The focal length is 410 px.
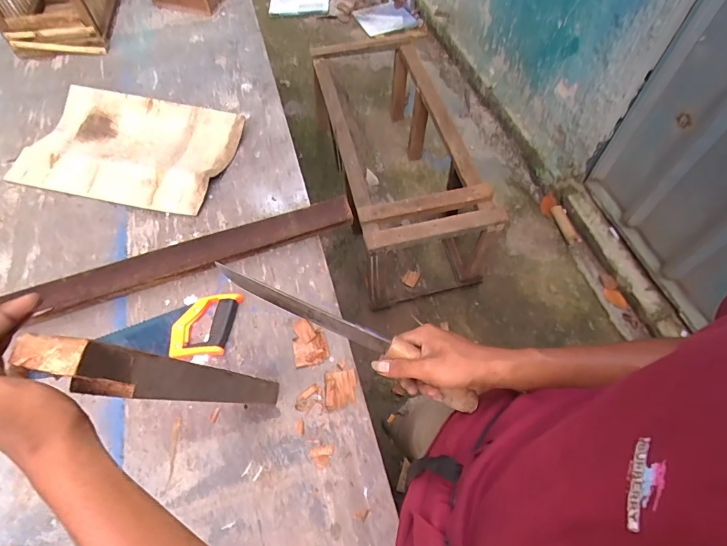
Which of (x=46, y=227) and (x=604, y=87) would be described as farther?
(x=604, y=87)

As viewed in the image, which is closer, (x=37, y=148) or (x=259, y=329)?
(x=259, y=329)

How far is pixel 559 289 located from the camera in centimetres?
164.5

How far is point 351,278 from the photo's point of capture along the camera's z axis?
5.532 feet

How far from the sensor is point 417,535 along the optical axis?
0.441 m

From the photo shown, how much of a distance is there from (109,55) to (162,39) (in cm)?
16.6

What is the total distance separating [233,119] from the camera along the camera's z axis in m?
1.024

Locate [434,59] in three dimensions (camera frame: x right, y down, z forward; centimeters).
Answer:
(40.8, -122.8, 232.5)

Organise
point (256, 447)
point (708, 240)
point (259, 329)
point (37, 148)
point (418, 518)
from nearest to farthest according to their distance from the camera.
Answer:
point (418, 518) < point (256, 447) < point (259, 329) < point (37, 148) < point (708, 240)

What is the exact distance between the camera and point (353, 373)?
733 mm

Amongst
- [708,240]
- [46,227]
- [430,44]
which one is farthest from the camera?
[430,44]

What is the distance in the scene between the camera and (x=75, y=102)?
1.100 m

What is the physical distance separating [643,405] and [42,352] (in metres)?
0.405

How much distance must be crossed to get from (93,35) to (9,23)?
208 mm

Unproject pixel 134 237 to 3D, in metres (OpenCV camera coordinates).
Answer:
(-0.506, -0.079, 0.911)

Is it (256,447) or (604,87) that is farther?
(604,87)

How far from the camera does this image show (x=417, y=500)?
458 mm

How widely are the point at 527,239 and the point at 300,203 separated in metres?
1.192

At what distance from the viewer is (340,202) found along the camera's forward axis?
0.877m

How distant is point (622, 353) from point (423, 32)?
100.33 inches

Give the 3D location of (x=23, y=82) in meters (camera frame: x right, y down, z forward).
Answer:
(-0.971, -0.545, 1.177)

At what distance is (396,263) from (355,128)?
80.3 centimetres

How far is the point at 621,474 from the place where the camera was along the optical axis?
0.225m
